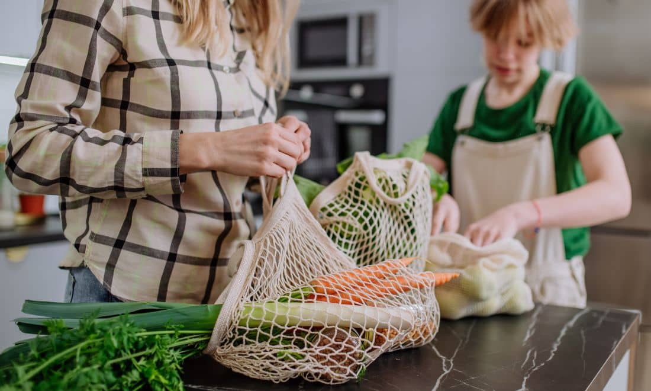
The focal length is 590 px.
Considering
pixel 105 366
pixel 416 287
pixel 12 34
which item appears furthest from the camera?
pixel 12 34

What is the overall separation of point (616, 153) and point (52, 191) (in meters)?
1.18

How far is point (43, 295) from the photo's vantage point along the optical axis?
170 centimetres

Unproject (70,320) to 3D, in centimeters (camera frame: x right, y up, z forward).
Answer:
(-29, -14, 67)

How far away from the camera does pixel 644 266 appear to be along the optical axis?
2.16m

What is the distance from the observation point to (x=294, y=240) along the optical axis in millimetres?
761

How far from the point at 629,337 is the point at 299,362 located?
26.6 inches

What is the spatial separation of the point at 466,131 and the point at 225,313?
112 centimetres

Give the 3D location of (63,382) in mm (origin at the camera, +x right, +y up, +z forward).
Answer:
(-226, -161, 504)

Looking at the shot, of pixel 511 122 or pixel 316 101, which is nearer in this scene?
pixel 511 122

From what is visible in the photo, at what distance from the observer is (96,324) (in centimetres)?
59

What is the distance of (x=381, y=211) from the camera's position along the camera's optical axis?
0.85 metres

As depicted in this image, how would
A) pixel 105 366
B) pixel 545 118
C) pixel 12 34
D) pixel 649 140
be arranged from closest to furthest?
pixel 105 366
pixel 12 34
pixel 545 118
pixel 649 140

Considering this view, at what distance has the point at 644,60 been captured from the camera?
7.00 ft

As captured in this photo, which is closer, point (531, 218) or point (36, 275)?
point (531, 218)

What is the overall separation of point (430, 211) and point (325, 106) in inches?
85.4

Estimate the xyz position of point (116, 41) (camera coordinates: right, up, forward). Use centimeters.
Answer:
(-27, 20, 75)

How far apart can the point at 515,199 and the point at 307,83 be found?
1.90 metres

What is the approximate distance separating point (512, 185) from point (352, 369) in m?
1.03

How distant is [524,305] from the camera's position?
1034mm

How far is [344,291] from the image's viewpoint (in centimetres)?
72

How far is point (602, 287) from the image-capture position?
7.27ft
